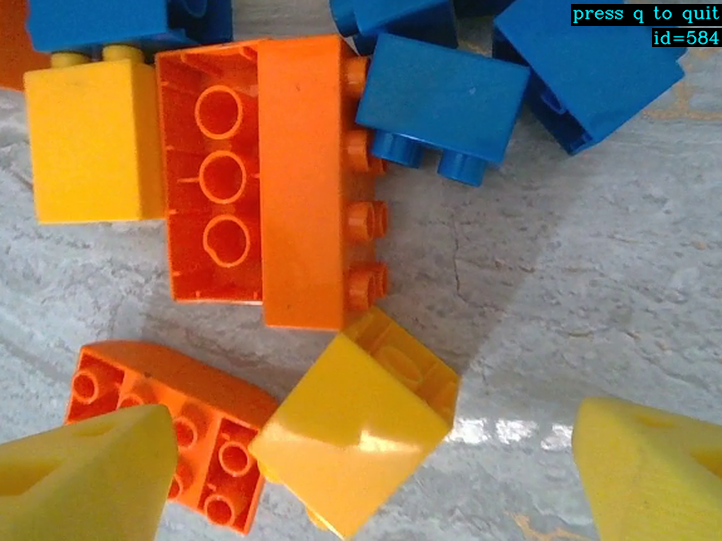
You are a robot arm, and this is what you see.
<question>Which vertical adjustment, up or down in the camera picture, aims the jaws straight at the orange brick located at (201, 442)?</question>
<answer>In the camera picture, the jaws need to travel toward the orange brick located at (201, 442) by going down.</answer>
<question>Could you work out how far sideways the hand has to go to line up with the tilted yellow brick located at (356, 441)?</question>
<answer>The lateral move that lines the hand up with the tilted yellow brick located at (356, 441) is 0.4 centimeters to the left.</answer>
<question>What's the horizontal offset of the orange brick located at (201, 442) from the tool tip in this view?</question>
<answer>The arm's lateral step to align the jaws with the orange brick located at (201, 442) is 4.6 centimeters to the left.</answer>
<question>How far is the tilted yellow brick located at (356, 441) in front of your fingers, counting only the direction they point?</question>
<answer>The forward offset of the tilted yellow brick located at (356, 441) from the gripper's fingertips along the gripper's axis is 0.9 centimeters.</answer>
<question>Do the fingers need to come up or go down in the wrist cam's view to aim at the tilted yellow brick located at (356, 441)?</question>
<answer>Per the wrist feed, pointing the jaws at the tilted yellow brick located at (356, 441) needs a move down.</answer>
